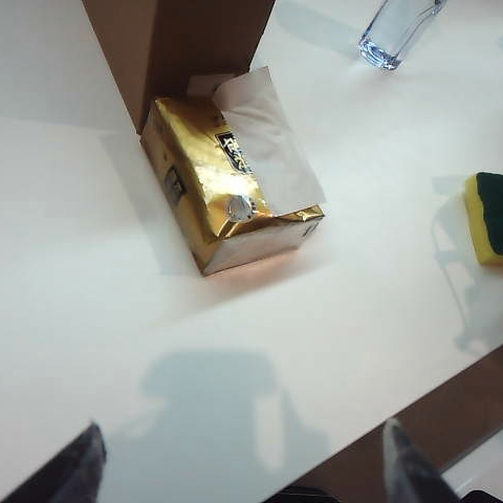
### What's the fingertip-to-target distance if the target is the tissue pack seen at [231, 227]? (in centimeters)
25.9 cm

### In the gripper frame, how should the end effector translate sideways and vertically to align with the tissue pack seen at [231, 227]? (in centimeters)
left: 3.6 cm, down: 7.2 cm

